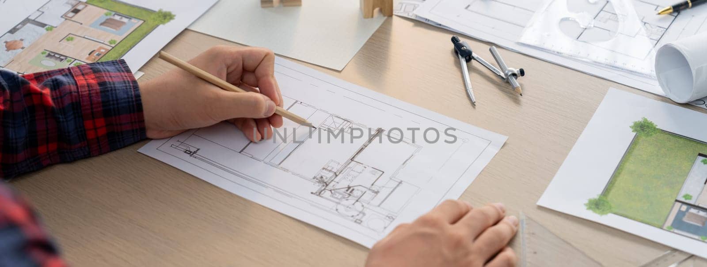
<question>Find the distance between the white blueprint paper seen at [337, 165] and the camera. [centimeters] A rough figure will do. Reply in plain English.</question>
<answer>The distance from the camera to the white blueprint paper seen at [337, 165] is 86 cm.</answer>
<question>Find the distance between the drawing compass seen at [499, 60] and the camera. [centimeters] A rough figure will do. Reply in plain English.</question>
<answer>The distance from the camera to the drawing compass seen at [499, 60] is 96 cm.</answer>
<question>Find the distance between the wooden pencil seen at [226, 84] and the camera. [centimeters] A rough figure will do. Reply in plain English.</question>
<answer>The distance from the camera to the wooden pencil seen at [226, 84] is 88 cm.</answer>
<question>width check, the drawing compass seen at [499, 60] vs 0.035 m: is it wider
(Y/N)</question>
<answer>Y</answer>
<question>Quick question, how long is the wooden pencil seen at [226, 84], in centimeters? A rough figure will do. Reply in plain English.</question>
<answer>From one end to the other, the wooden pencil seen at [226, 84] is roughly 17 cm.</answer>
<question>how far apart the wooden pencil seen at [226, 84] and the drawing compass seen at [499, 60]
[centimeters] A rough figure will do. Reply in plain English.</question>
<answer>The distance of the wooden pencil seen at [226, 84] from the drawing compass seen at [499, 60] is about 29 cm.</answer>
